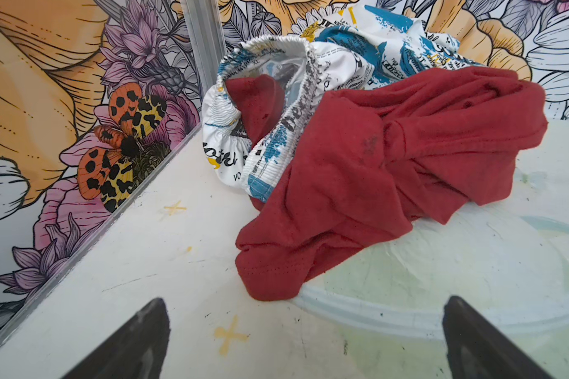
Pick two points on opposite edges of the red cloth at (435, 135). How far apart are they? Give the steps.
Actual size: about 23.9 cm
Edges: (247, 224), (540, 87)
Apparent size = sqrt((540 - 247)^2 + (224 - 87)^2) = 323 px
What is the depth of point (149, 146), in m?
0.382
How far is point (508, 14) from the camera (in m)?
0.353
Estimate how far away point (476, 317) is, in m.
0.081
